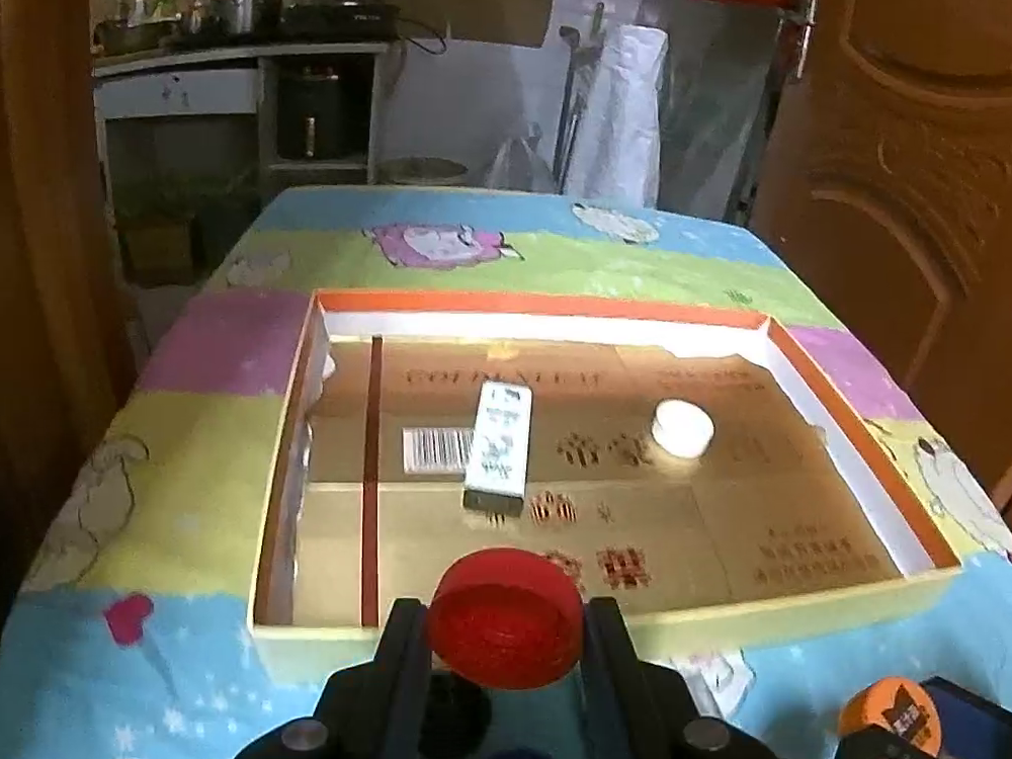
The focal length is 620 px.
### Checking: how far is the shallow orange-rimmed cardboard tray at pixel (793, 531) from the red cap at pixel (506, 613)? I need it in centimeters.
21.8cm

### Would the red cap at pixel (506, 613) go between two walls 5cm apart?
yep

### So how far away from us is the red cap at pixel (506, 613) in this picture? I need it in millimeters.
111mm

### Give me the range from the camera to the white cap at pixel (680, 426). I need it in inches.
12.0in

